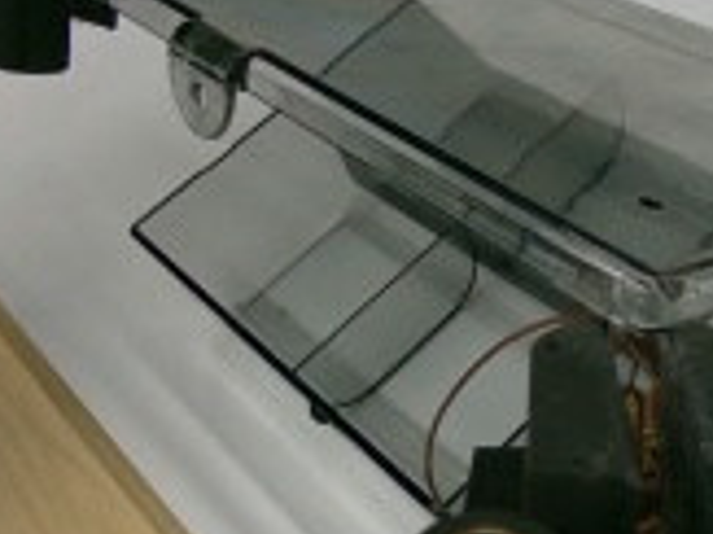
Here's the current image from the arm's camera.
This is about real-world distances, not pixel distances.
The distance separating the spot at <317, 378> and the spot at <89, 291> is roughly 123 mm.
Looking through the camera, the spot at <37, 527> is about 305 mm away.
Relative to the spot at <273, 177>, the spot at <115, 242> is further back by 66 mm.
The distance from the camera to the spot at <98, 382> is 304 mm.
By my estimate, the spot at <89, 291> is 335 mm from the camera.
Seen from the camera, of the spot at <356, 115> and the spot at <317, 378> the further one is the spot at <317, 378>.
